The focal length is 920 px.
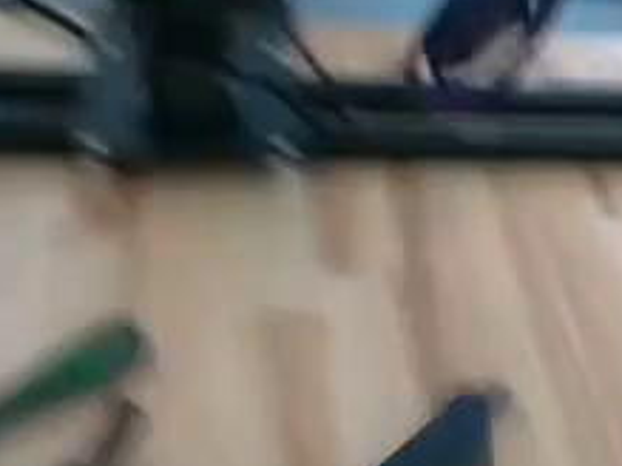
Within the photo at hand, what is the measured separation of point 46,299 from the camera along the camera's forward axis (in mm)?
498

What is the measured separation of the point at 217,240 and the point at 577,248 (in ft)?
0.698

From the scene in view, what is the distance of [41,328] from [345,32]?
1.146ft

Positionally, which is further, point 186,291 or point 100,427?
point 186,291

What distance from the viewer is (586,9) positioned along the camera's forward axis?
8.913 feet

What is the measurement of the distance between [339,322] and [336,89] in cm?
20.1

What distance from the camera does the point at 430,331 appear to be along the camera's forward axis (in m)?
0.491

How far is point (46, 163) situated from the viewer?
584mm

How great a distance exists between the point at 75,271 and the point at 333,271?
5.24 inches

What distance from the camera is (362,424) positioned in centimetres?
44.1

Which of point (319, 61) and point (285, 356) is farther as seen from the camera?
point (319, 61)

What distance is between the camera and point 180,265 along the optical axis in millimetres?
520

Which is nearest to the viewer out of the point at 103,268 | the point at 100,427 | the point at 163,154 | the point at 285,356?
the point at 100,427

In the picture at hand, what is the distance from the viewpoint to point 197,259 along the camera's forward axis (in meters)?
0.524

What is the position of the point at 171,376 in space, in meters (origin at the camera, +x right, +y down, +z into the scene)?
(-0.064, 0.069, 0.462)

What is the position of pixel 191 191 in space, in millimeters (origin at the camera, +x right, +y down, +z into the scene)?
(-66, -24, 570)

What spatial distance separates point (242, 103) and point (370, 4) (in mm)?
2118

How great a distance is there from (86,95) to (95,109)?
26 millimetres

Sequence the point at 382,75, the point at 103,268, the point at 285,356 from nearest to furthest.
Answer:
the point at 285,356, the point at 103,268, the point at 382,75

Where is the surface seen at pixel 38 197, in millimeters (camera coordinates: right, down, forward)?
(-147, -19, 559)

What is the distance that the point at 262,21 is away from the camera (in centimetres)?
55.8

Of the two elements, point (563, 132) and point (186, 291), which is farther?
point (563, 132)

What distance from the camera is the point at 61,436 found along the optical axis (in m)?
0.433
